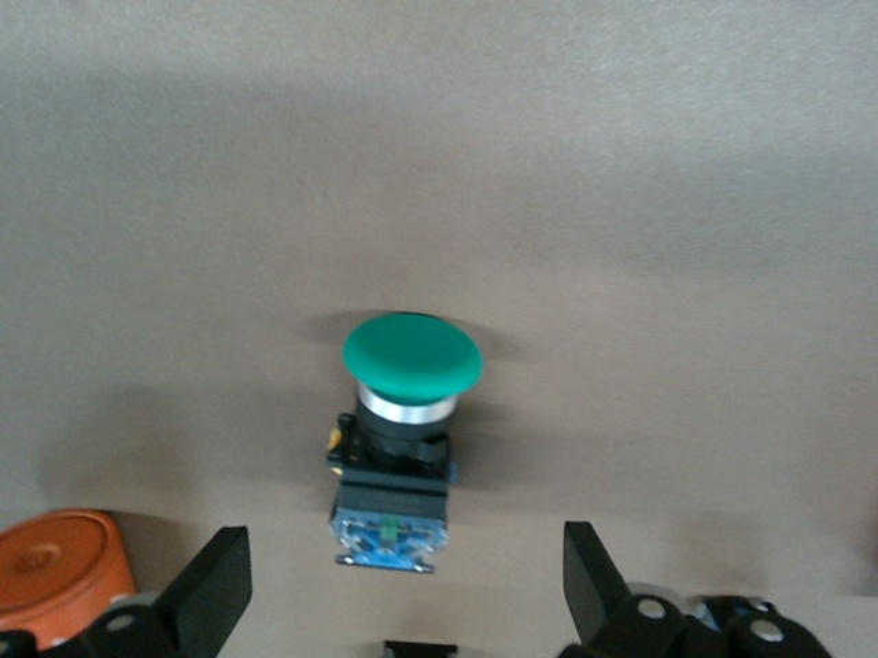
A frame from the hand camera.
> which is deeper the green button or the orange can
The orange can.
> Looking at the picture, what's the actual width of the green button?
About 3.8cm.
